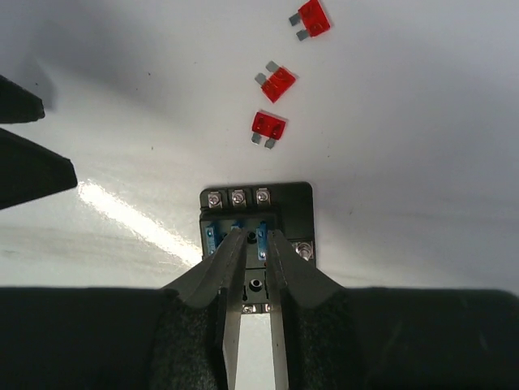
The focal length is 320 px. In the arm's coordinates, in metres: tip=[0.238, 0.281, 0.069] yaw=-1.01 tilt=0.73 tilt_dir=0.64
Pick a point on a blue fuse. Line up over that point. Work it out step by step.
Blue fuse: pixel (260, 231)
Where the gripper would land: (256, 218)
Error right in the picture: about 0.002 m
Error up in the picture: about -0.007 m
Picture right, in the arm's axes = (cos(yaw), sin(yaw)) = (cos(-1.01), sin(-1.01)) = (0.532, -0.847)
Picture up, in the arm's axes = (-sin(yaw), cos(yaw)) = (0.847, 0.532)
Move = error right * picture right + error up * picture up = 0.002 * (0.532, -0.847) + (-0.007) * (0.847, 0.532) = (-0.005, -0.005) m
New position = tip + move = (0.238, 0.281) + (-0.005, -0.005) = (0.233, 0.276) m
Length of the move = sqrt((-0.005)^2 + (-0.005)^2) = 0.007 m
Lined up to begin with (within 0.02 m)? 0.007 < 0.02, so yes
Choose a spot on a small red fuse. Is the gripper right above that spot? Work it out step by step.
Small red fuse: pixel (269, 126)
Where the gripper would land: (256, 218)
Error right in the picture: about 0.006 m
Error up in the picture: about 0.053 m
Picture right, in the arm's axes = (cos(yaw), sin(yaw)) = (cos(-1.01), sin(-1.01)) = (0.532, -0.847)
Picture up, in the arm's axes = (-sin(yaw), cos(yaw)) = (0.847, 0.532)
Move = error right * picture right + error up * picture up = 0.006 * (0.532, -0.847) + 0.053 * (0.847, 0.532) = (0.048, 0.023) m
New position = tip + move = (0.238, 0.281) + (0.048, 0.023) = (0.286, 0.304) m
Length of the move = sqrt(0.048^2 + 0.023^2) = 0.053 m
Lined up (within 0.02 m)? 0.053 >= 0.02, so no
